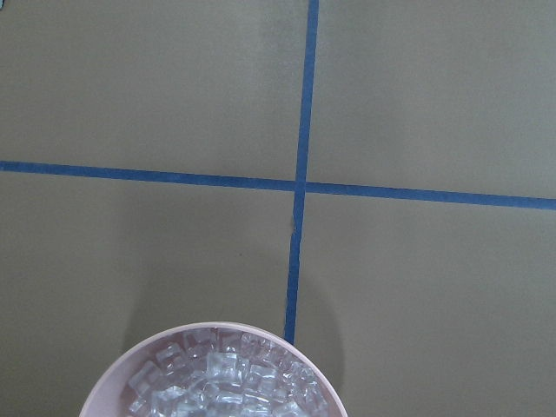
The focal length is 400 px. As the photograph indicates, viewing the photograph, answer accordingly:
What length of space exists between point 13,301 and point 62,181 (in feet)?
0.405

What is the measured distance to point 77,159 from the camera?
0.389 meters

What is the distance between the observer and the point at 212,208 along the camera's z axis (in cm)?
38.4

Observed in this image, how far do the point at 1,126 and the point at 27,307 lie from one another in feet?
0.586

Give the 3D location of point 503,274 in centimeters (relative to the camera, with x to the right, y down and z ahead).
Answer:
(21.1, 6.3, 37.7)

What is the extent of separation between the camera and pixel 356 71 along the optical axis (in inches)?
15.34

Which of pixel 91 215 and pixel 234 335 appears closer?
pixel 234 335

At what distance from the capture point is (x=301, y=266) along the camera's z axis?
380 millimetres

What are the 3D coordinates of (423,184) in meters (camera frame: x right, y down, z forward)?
(0.137, -0.022, 0.383)

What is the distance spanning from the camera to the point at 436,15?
1.285 ft

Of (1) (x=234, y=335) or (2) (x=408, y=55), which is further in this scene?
(2) (x=408, y=55)

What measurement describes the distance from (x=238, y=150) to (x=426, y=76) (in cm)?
19.5

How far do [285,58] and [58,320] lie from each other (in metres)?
0.332

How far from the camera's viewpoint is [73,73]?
394 mm

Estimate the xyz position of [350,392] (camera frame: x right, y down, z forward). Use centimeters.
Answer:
(6.6, 17.2, 37.3)

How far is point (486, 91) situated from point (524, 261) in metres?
0.165

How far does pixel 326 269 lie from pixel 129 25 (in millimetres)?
306

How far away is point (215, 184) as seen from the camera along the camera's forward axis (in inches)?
15.18

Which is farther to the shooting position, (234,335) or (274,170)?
(274,170)

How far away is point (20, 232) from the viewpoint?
38.6 cm

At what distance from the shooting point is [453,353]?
37.4cm
